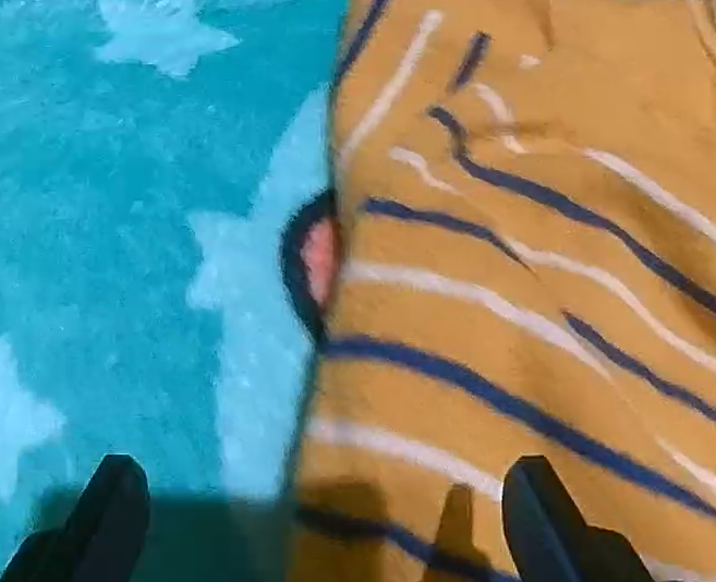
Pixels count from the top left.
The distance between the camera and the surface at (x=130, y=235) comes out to 21.8 cm.
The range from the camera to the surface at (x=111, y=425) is 19.2 cm.
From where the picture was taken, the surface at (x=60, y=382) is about 19.5 cm away.
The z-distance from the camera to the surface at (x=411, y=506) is 14.5 cm.
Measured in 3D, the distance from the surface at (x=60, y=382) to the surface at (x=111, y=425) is 2.3 cm.
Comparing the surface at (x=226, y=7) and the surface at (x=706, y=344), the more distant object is the surface at (x=226, y=7).
